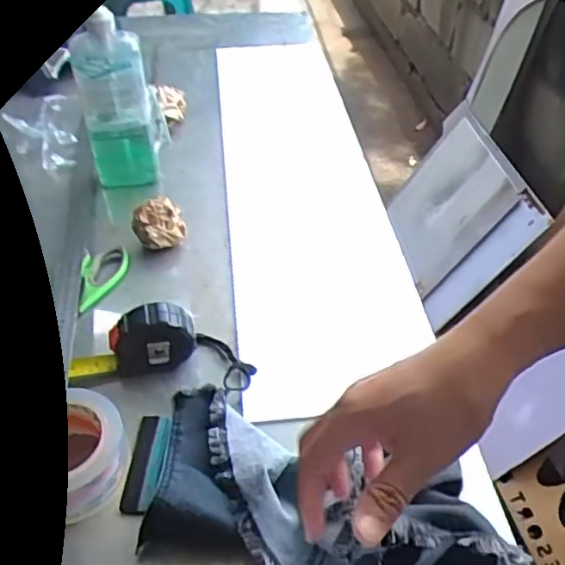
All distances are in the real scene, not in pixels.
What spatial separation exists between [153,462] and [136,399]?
0.103m

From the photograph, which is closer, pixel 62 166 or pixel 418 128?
pixel 62 166

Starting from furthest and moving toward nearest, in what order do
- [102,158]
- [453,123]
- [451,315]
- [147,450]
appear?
[453,123], [451,315], [102,158], [147,450]

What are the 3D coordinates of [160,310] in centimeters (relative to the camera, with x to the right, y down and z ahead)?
(-12.5, 2.9, 61.6)

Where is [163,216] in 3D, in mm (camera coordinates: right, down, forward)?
(-155, -85, 778)

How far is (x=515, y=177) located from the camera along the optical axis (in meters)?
1.599

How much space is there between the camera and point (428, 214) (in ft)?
6.023

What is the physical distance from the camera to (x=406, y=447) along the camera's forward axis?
0.340 m

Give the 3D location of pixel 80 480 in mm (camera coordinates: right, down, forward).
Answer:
(-173, 169, 515)

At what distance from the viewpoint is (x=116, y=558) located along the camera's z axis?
1.663 ft

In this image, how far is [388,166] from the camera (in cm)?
236.0

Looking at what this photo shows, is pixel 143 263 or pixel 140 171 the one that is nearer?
pixel 143 263

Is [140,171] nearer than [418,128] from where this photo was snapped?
Yes

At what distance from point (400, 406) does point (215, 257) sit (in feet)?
1.586

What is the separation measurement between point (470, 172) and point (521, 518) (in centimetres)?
95.3

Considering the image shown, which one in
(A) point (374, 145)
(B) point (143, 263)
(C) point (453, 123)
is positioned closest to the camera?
(B) point (143, 263)

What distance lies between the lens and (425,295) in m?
1.733

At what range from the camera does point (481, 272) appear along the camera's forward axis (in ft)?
5.413

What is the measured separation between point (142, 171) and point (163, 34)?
0.552 m

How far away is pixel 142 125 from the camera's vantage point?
0.835 meters

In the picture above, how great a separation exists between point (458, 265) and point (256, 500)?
133.1cm

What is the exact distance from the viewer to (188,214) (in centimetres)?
84.5

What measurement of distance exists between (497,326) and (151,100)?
66.4cm
